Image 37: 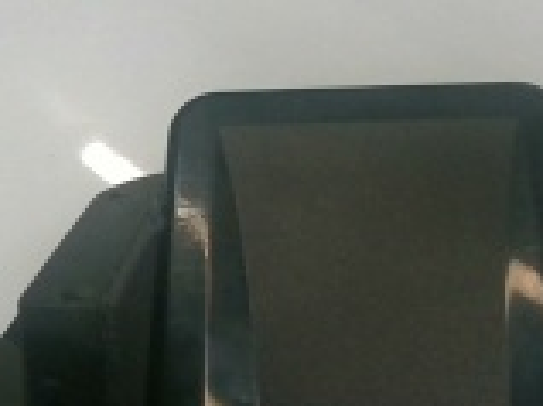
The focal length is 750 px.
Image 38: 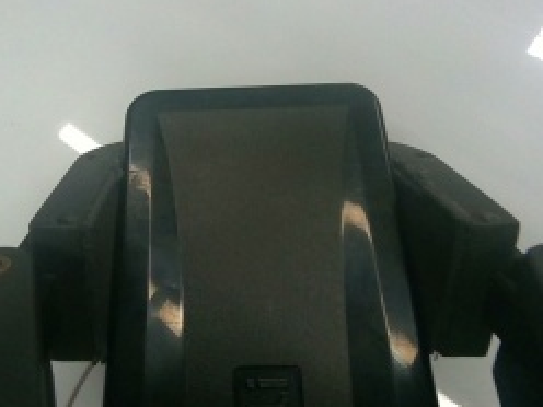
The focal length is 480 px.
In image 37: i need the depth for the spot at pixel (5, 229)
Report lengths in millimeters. 124
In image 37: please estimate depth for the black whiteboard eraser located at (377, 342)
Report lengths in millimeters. 77
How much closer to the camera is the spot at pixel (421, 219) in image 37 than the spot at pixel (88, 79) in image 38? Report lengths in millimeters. 44
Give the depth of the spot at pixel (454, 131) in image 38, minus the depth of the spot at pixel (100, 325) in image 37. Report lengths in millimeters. 59
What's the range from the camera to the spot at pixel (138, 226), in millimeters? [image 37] 86
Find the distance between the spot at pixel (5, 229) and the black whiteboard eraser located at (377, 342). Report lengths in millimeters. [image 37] 73
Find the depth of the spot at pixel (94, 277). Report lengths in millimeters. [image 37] 74
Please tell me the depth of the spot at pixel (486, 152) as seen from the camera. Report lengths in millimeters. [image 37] 88
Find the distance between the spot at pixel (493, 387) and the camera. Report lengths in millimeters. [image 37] 74
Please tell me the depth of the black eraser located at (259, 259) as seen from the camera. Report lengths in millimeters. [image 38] 78
